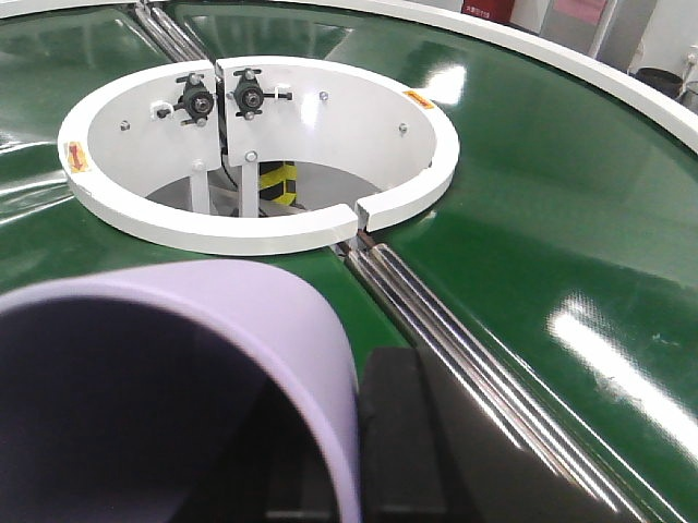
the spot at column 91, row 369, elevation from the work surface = 13.9 inches
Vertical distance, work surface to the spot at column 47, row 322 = 14.8 inches
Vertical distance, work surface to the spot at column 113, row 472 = 13.1 inches
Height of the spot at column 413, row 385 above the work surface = 15.2 inches
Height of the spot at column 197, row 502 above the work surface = 15.4 inches
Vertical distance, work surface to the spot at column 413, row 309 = 0.0 inches
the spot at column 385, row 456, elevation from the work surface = 15.5 inches
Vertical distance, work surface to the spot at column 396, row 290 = 0.0 inches
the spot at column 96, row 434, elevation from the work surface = 13.4 inches
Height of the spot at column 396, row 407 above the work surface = 15.3 inches
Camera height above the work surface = 18.4 inches
